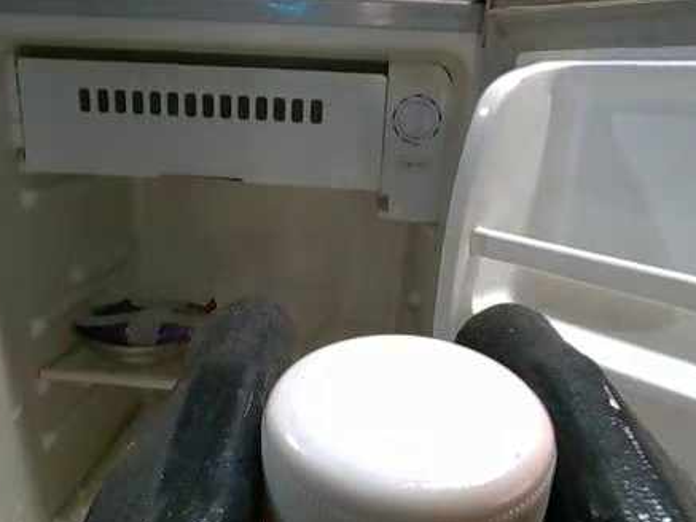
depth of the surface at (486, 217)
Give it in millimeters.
about 352 millimeters

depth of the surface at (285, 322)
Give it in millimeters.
about 93 millimeters

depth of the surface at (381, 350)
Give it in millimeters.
about 74 millimeters

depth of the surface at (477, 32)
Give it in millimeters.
about 454 millimeters

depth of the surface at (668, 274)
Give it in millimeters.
about 280 millimeters

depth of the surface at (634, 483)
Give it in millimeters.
about 60 millimeters

